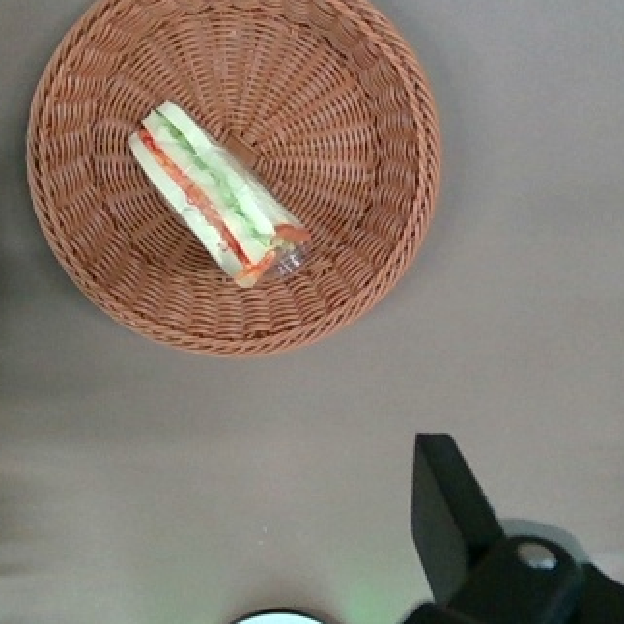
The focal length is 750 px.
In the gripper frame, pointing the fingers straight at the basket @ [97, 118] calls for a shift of 10 centimeters to the left and 5 centimeters up.
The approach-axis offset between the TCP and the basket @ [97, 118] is 42 centimeters.
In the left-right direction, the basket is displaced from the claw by 10 centimeters to the left.
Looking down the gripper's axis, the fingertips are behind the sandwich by 34 centimeters.
